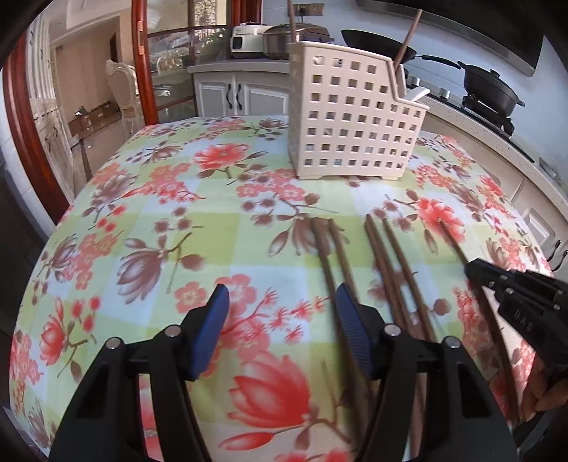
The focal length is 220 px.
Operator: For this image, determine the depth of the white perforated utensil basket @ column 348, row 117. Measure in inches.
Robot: Somewhere near 7.4 in.
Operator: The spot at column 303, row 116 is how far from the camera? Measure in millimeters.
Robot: Around 183 mm.
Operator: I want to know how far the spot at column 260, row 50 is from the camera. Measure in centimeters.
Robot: 89.5 cm or so.
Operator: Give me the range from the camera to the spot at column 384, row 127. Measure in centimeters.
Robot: About 19.6 cm from the camera.
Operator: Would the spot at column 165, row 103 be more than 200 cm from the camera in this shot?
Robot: No.
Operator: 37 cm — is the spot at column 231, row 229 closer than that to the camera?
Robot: Yes.
